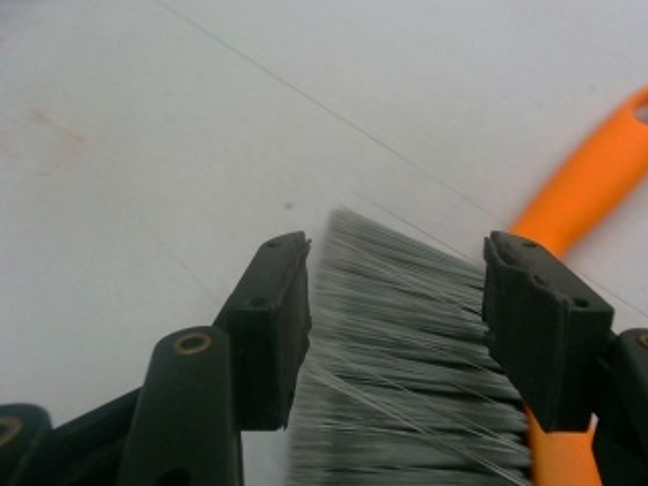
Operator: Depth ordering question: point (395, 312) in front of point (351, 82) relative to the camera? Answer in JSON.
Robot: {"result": true}
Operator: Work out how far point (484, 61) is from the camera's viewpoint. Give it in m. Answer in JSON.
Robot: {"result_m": 0.202}
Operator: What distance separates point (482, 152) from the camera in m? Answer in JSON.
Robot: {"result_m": 0.177}
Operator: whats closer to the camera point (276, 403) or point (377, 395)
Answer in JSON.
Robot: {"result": "point (276, 403)"}
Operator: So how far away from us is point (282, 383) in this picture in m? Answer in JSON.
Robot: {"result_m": 0.074}
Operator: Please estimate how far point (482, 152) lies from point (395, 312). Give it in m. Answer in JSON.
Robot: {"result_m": 0.079}
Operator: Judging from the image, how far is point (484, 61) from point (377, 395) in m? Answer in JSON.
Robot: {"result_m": 0.160}
